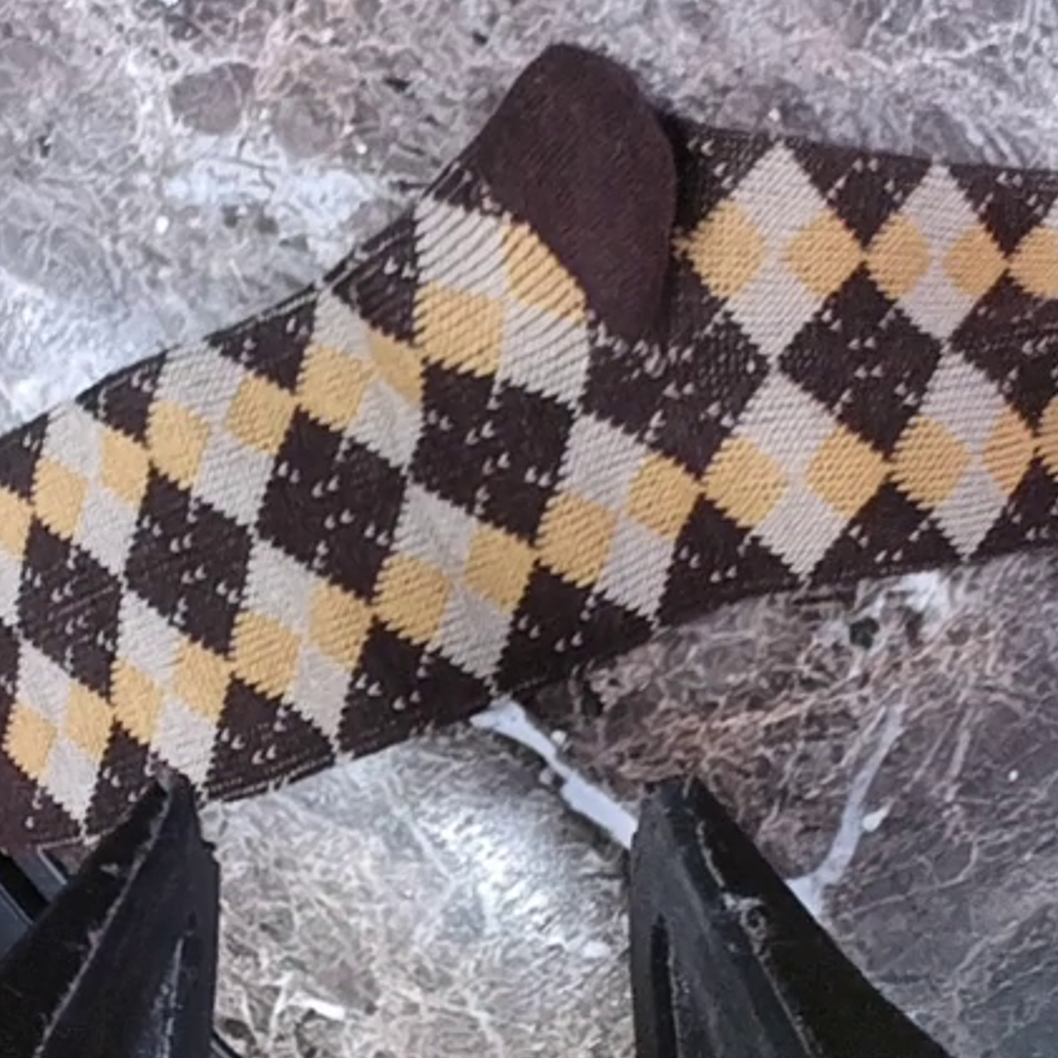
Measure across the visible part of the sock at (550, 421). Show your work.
Real size: about 8.2 cm
Endpoints: (469, 150), (619, 648)
Size in pixels = sqrt((619 - 469)^2 + (648 - 150)^2) = 520 px
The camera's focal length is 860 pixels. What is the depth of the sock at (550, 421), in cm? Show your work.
Distance from the camera = focal length * real size / size in pixels = 860 * 8.2 / 520 = 13.6 cm
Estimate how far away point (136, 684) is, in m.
0.152
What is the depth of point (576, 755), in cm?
14.5
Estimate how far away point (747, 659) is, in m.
0.139
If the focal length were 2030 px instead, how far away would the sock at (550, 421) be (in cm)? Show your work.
Distance from the camera = focal length * real size / size in pixels = 2030 * 8.2 / 520 = 32.0 cm
